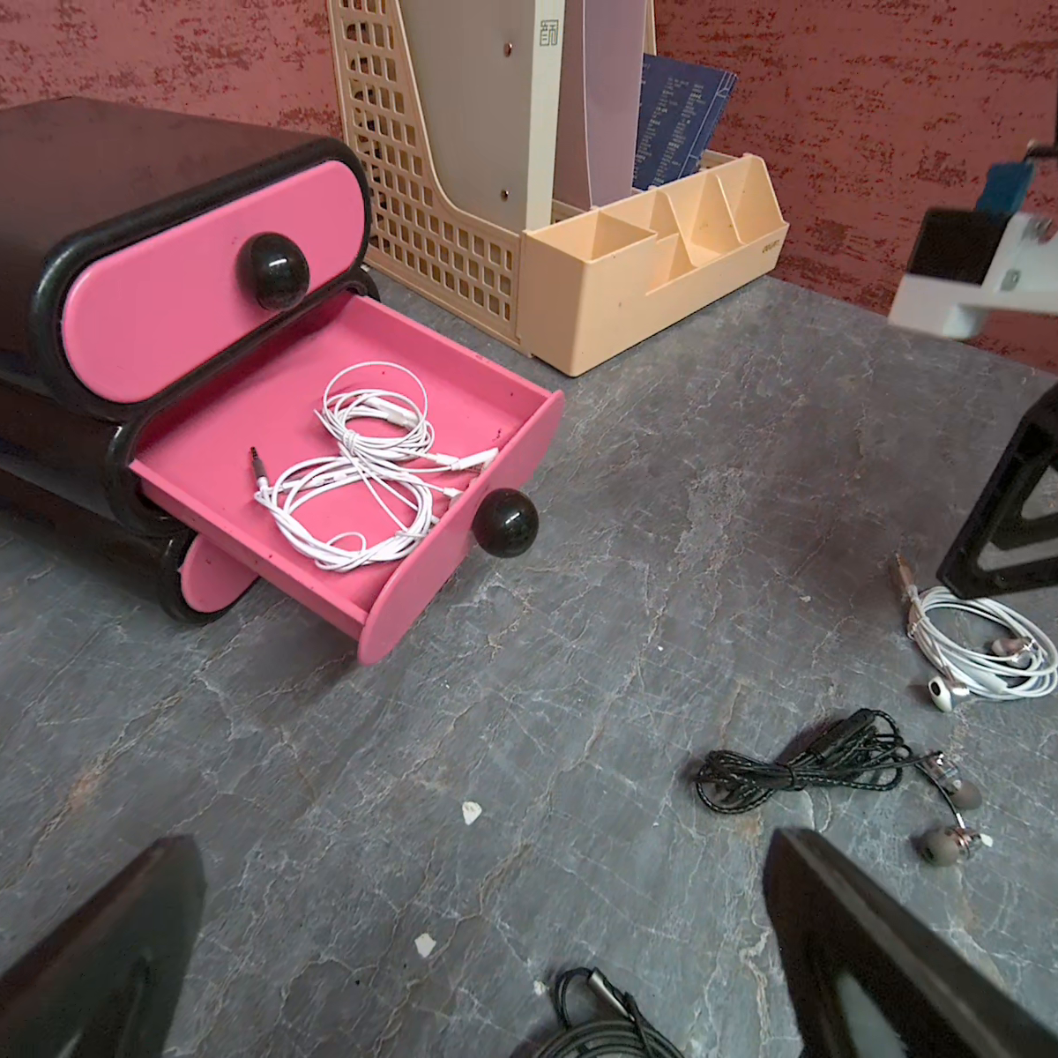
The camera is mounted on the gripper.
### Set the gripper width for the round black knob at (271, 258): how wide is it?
Roughly 0.029 m.

